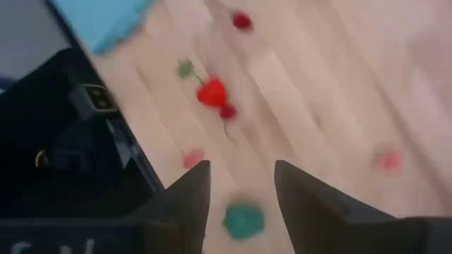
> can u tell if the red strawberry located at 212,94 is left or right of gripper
left
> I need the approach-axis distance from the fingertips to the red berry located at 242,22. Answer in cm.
25.2 cm
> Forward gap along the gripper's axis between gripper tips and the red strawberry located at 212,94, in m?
0.204 m
